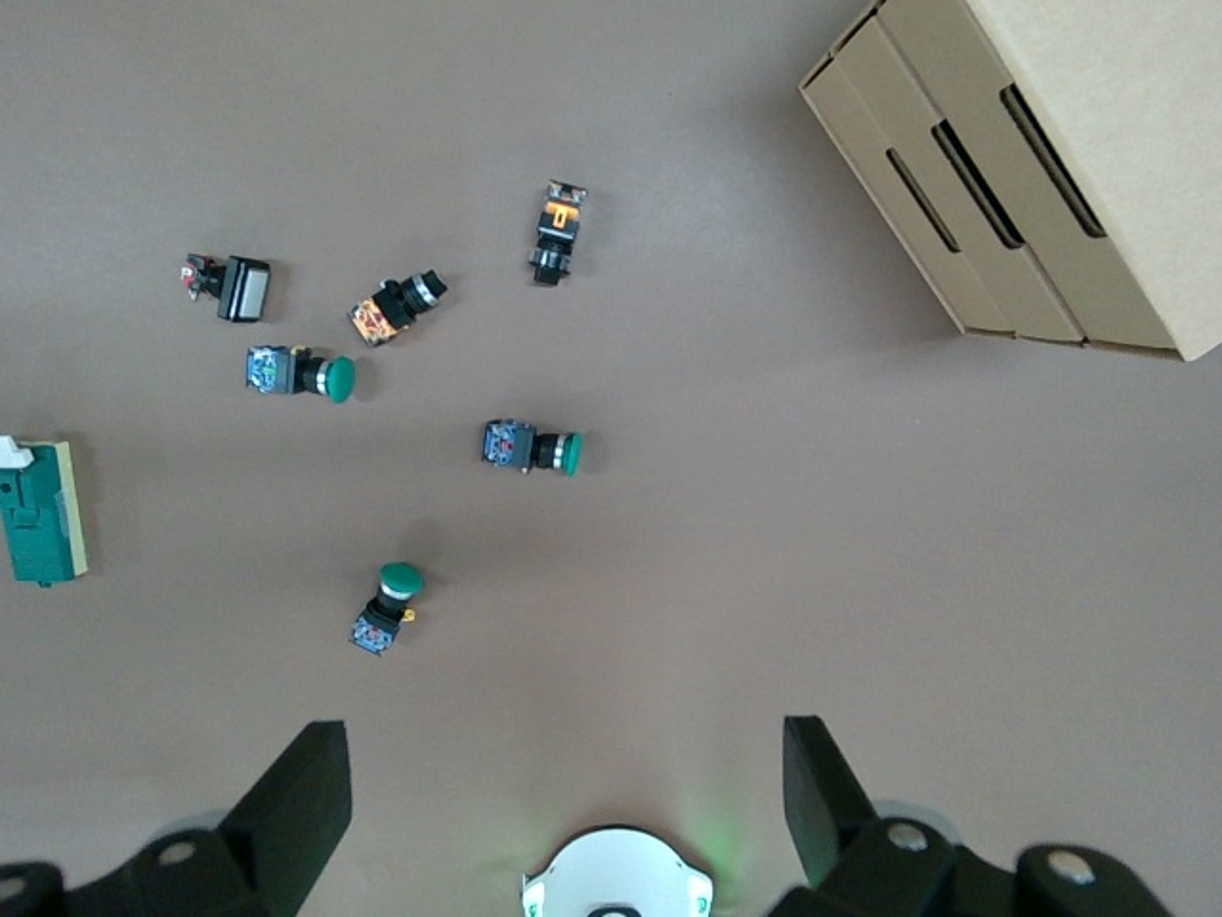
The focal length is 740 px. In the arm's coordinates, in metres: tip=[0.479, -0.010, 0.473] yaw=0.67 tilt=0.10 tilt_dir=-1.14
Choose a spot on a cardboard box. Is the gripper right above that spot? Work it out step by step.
Cardboard box: pixel (1024, 138)
Spot straight below the gripper: (610, 413)
Error right in the image ≈ 0.212 m
Error up in the image ≈ 0.171 m
Image right, in the arm's axes = (cos(yaw), sin(yaw)) = (cos(0.67), sin(0.67)) = (0.784, 0.621)
Image up, in the arm's axes = (-sin(yaw), cos(yaw)) = (-0.621, 0.784)
Move = error right * image right + error up * image up = 0.212 * (0.784, 0.621) + 0.171 * (-0.621, 0.784) = (0.060, 0.266) m
Goal = tip + move = (0.479, -0.010) + (0.060, 0.266) = (0.539, 0.256) m
Distance to move = sqrt(0.060^2 + 0.266^2) = 0.273 m
Lined up (within 0.02 m)? 0.273 >= 0.02, so no
